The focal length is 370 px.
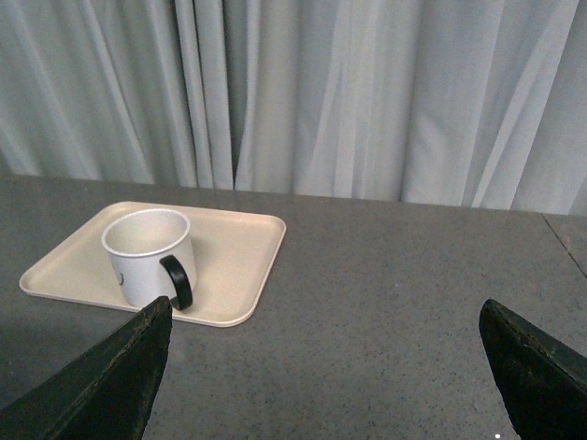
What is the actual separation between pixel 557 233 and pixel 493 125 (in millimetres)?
200

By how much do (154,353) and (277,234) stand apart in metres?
0.478

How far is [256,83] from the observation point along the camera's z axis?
57.5 cm

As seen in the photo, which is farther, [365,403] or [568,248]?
[568,248]

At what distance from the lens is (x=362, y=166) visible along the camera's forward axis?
632 mm

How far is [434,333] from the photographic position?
399 mm

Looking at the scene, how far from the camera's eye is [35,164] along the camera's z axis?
0.772m

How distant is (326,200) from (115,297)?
0.374 m

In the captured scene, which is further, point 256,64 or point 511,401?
point 256,64

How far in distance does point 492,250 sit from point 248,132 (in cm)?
41.9

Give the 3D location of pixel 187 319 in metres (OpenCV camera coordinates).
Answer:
(-0.118, 0.110, 0.413)

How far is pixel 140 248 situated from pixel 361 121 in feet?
1.224

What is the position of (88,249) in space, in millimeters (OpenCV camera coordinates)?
(-297, 43, 537)

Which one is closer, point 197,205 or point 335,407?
point 335,407

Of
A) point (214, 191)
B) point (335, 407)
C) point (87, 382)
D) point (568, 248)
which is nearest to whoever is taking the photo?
point (87, 382)

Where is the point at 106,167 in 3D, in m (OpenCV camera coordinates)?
(-0.376, -0.105, 0.747)

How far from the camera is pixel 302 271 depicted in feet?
1.610

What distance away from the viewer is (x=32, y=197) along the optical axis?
0.689 meters

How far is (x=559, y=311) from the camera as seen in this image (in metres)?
0.424

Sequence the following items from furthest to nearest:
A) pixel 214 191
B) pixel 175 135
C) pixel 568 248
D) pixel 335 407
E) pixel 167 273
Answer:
pixel 214 191
pixel 175 135
pixel 568 248
pixel 167 273
pixel 335 407

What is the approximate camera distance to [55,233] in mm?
581

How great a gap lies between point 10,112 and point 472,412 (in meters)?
0.882

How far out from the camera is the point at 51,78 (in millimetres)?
639
